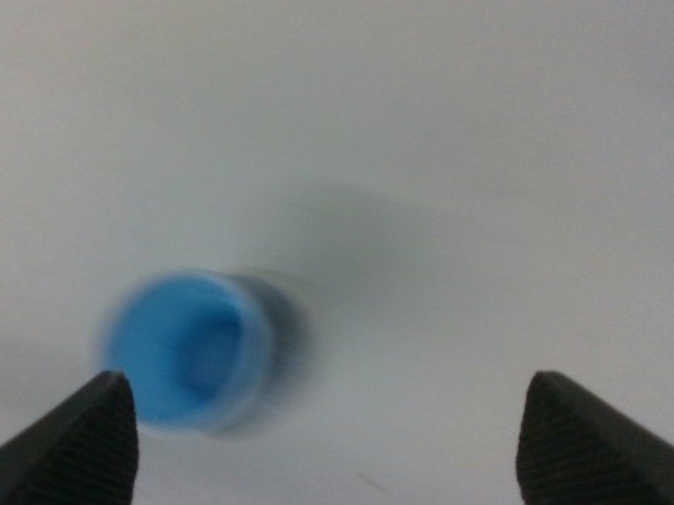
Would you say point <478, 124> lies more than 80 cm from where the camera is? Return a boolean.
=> False
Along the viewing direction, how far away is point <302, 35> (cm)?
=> About 38.2 cm from the camera.
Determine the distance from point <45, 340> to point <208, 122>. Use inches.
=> About 6.1 in, straight-line.
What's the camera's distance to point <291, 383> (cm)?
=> The depth is 33.1 cm.
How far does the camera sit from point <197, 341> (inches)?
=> Roughly 12.9 in from the viewpoint.
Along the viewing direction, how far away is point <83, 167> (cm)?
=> Maybe 36.7 cm.
